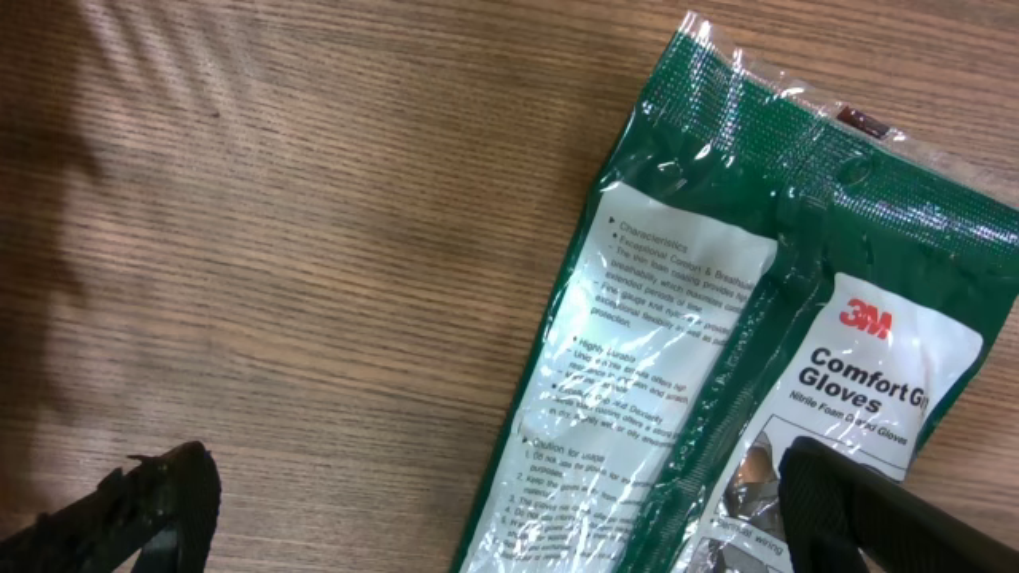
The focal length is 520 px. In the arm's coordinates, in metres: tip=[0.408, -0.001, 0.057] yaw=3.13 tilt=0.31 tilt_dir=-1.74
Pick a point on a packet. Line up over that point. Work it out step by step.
Packet: pixel (854, 355)
Going straight down, the gripper lands at: (497, 362)
Gap right in the image: about 0.106 m
Gap up in the image: about 0.006 m
Image right, in the arm's axes = (cos(yaw), sin(yaw)) = (cos(3.13), sin(3.13)) = (-1.000, 0.012)
Image up, in the arm's axes = (-sin(yaw), cos(yaw)) = (-0.012, -1.000)
Move = gap right * image right + gap up * image up = 0.106 * (-1.000, 0.012) + 0.006 * (-0.012, -1.000) = (-0.106, -0.005) m
Target = tip + move = (0.408, -0.001) + (-0.106, -0.005) = (0.302, -0.006) m
Distance to move = sqrt((-0.106)^2 + (-0.005)^2) = 0.106 m
Lined up to begin with (within 0.02 m)? 0.106 >= 0.02, so no
